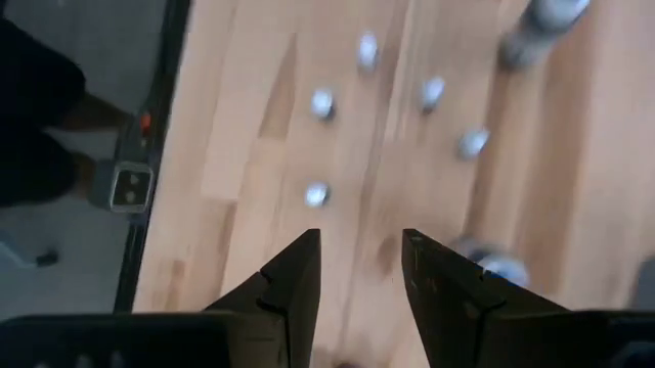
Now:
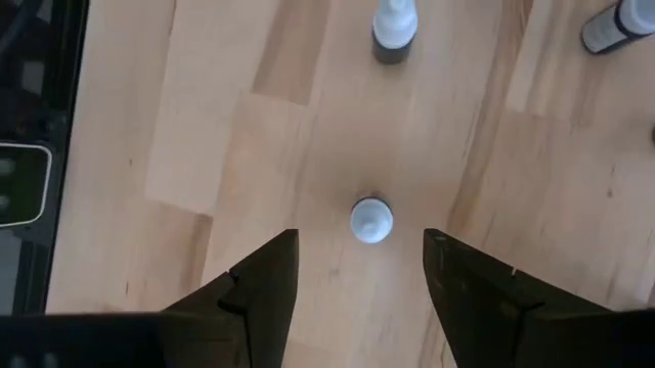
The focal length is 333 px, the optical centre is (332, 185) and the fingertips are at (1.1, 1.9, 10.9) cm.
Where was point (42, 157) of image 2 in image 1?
[149, 176]
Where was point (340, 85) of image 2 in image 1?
[302, 131]
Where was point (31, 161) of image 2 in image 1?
[144, 177]
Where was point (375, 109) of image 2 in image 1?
[320, 143]
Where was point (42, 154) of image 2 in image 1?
[149, 174]
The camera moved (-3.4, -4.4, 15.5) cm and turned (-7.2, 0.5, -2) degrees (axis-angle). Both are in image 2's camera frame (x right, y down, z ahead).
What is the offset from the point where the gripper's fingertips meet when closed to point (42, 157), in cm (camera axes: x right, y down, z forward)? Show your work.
Same point in image 1: (149, 176)
Lens distortion: small
Corrected for the turn = (149, 176) rotated by (7.2, -0.5, 2) degrees = (144, 127)
Parallax in x = 144 - 42 = 102 px
Pixels from centre = 144 - 332 = -188 px
Depth = (focal length * move right - pixels from centre * move ahead) / parallax = (333 * (-3.4) - (-188) * 15.5) / 102 = (-1132.2 - (-2914)) / 102 = 1781.8 / 102 = 17.5 cm
Right of the camera: about -15.5 cm
Down from the camera: about -1.5 cm
From the fingertips = (right, down, depth) - fingertips = (-15.5, -1.5, 17.5) - (1.1, 1.9, 10.9) = (-16.6, -3.4, 6.6) cm
If I closed now, would that point be between the fingertips? no
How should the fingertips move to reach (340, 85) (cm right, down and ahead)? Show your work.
Same point in image 1: (302, 131)
Lens distortion: small
Corrected for the turn = (302, 131) rotated by (7.2, -0.5, 2) degrees = (301, 86)
Parallax in x = 301 - 340 = -39 px
Pixels from centre = 301 - 332 = -31 px
Depth = (focal length * move right - pixels from centre * move ahead) / parallax = (333 * (-3.4) - (-31) * 15.5) / (-39) = (-1132.2 - (-480.5)) / (-39) = -651.7 / (-39) = 16.7 cm
Right of the camera = (x - centre x) * depth / focal length = (340 - 332) * 16.7 / 333 = 0.4 cm
Down from the camera = (y - centre y) * depth / focal length = (85 - 185) * 16.7 / 333 = -5.0 cm
From the fingertips = (right, down, depth) - fingertips = (0.4, -5.0, 16.7) - (1.1, 1.9, 10.9) = (-0.7, -6.9, 5.8) cm
If I closed now, would that point be between the fingertips? no
